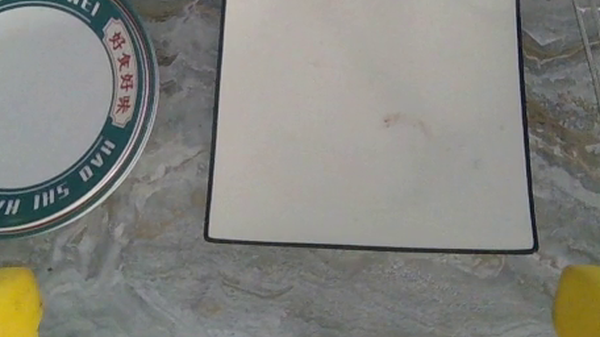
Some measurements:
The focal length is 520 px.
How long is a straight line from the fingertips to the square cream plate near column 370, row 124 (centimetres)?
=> 28.6
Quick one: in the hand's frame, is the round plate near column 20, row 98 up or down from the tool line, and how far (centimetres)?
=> down by 8.2
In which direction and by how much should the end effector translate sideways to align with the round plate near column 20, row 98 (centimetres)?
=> left by 19.3
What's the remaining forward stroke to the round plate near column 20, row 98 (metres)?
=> 0.257
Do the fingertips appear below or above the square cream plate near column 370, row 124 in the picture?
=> below
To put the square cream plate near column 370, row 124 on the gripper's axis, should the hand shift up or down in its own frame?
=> down
